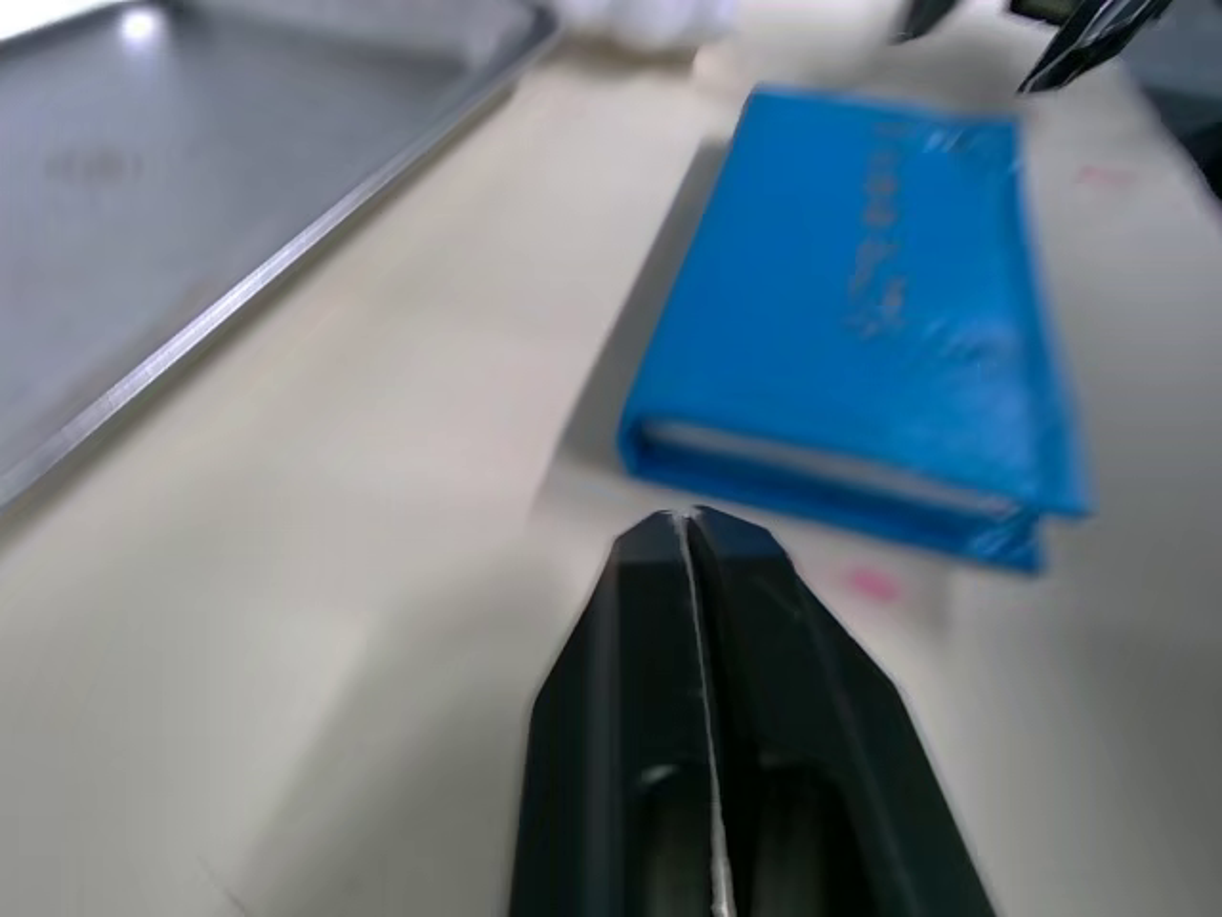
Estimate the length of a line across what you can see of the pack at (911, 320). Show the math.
Physical span ~ 8.2 cm
Edges: (682, 263), (1049, 355)
Apparent span = sqrt((1049 - 682)**2 + (355 - 263)**2) = 378 px
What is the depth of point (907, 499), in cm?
14.3
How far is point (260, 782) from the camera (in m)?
0.114
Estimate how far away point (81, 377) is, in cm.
16.5
